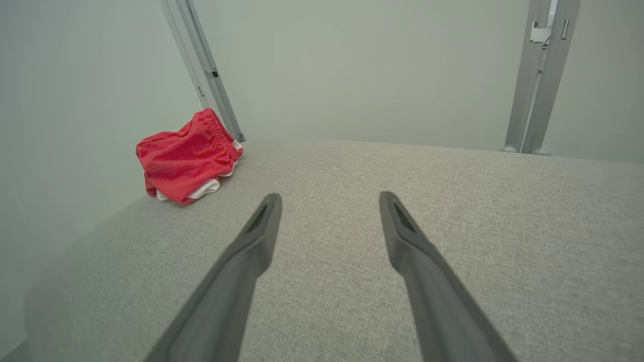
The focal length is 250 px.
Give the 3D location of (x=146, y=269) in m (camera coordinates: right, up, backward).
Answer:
(-0.198, -0.102, -0.277)

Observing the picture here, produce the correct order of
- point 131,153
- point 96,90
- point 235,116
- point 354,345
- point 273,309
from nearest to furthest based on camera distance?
point 354,345 → point 273,309 → point 96,90 → point 131,153 → point 235,116

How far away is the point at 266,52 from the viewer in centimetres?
79.6

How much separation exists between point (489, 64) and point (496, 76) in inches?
1.25

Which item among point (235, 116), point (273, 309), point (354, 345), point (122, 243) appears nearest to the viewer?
point (354, 345)

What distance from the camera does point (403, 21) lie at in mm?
561

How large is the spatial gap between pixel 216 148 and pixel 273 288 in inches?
11.49

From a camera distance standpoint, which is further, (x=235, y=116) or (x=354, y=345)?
(x=235, y=116)

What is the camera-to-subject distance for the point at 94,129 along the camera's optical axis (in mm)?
638

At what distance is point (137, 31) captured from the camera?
0.690m

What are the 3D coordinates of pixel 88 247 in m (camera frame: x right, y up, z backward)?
(-0.338, -0.099, -0.348)

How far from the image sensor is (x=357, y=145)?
455 mm

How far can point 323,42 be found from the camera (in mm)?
684

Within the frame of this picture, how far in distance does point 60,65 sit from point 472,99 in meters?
0.982

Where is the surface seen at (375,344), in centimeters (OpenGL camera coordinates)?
(3.6, -11.0, -16.4)

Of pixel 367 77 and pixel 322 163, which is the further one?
pixel 367 77

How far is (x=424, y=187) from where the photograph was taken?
0.289m

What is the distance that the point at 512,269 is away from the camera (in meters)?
0.183

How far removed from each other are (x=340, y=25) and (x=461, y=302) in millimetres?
720

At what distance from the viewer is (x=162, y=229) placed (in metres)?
0.333

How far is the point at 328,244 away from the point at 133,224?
31.2cm

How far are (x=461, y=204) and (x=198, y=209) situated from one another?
0.334 m

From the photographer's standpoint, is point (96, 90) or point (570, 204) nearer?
point (570, 204)
